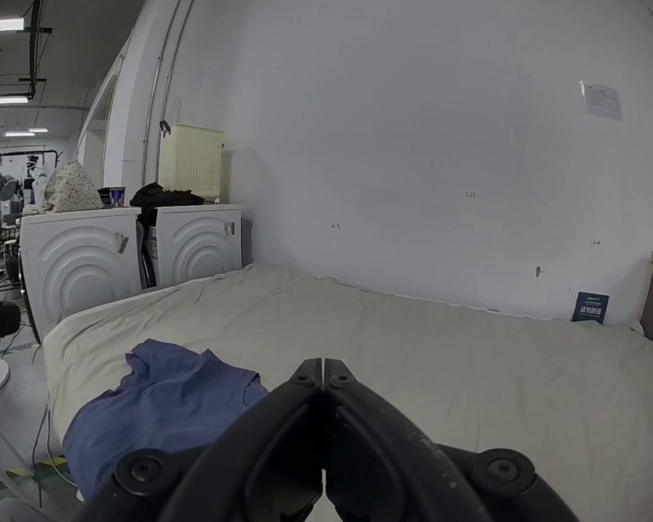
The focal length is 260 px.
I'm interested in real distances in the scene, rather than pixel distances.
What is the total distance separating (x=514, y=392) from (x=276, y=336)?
0.605 meters

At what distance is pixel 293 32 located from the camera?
48.48 inches

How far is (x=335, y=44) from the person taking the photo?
3.645 ft

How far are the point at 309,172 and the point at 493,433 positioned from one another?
52.88 inches

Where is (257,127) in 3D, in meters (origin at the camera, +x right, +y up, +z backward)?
(-0.453, 0.868, -1.498)

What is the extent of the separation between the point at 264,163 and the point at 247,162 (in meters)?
0.169

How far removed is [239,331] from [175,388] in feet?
0.900

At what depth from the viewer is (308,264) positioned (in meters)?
1.437

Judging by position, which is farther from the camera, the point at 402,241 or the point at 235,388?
the point at 402,241

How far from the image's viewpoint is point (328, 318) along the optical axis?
0.806 metres

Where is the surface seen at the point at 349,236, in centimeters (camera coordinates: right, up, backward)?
(11.2, 12.0, -128.1)

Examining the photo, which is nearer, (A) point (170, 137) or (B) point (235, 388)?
(B) point (235, 388)

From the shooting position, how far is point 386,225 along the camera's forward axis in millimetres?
1168

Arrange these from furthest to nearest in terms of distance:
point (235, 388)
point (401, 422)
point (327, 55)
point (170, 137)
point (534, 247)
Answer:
1. point (170, 137)
2. point (327, 55)
3. point (534, 247)
4. point (235, 388)
5. point (401, 422)

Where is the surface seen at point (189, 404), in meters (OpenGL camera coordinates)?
(-0.254, -0.268, -0.390)

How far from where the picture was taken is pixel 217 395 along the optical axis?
0.428m

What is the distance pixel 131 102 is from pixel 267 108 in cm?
113.8

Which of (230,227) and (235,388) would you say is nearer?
(235,388)

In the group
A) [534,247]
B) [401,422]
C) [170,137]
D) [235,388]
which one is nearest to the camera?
[401,422]

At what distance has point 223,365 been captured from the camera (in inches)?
20.30

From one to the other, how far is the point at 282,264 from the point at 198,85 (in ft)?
5.938

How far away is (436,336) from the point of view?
0.703m

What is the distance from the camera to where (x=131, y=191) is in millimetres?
1545
